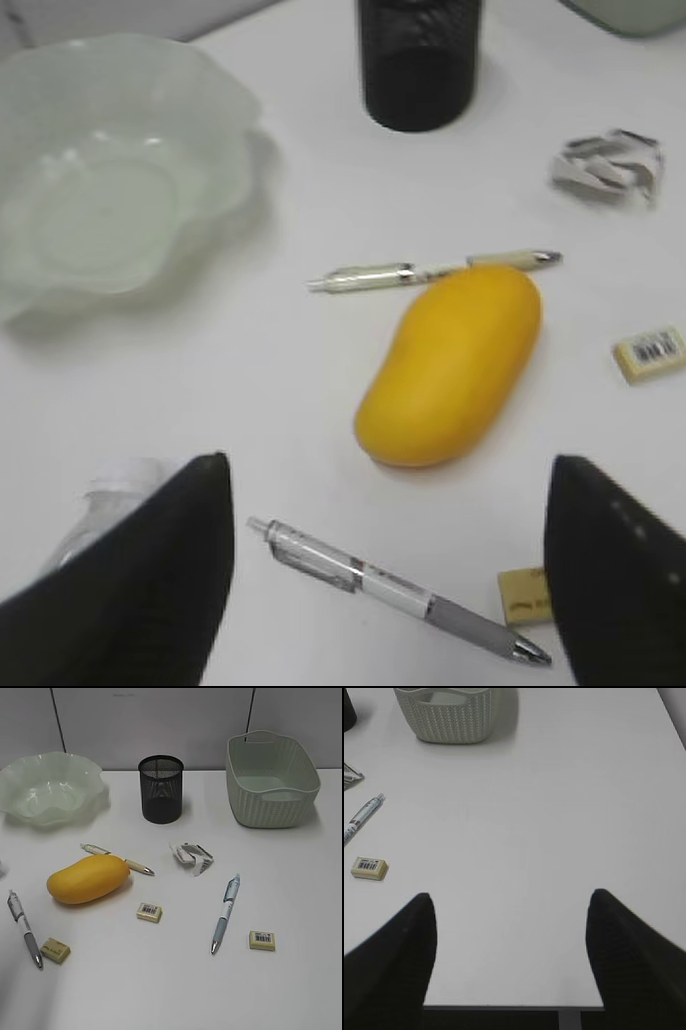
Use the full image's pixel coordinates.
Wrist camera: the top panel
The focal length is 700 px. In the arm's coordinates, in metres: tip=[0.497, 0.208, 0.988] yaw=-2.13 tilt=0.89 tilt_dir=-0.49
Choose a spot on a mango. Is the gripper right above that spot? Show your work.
Mango: at (452, 365)
Where the gripper would land: (418, 643)
Offset right in the picture ≈ 0.020 m
Offset up in the picture ≈ 0.112 m
Picture right, in the arm's axes = (cos(yaw), sin(yaw)) = (cos(-2.13), sin(-2.13)) = (-0.531, -0.848)
Picture up, in the arm's axes = (-sin(yaw), cos(yaw)) = (0.848, -0.531)
Move = offset right · picture right + offset up · picture up = 0.020 · (-0.531, -0.848) + 0.112 · (0.848, -0.531) = (0.084, -0.076) m
Target = tip + move = (0.497, 0.208) + (0.084, -0.076) = (0.581, 0.132) m
Distance to move = √(0.084² + (-0.076)²) = 0.113 m
Lined up (within 0.02 m)? 0.113 ≥ 0.02, so no
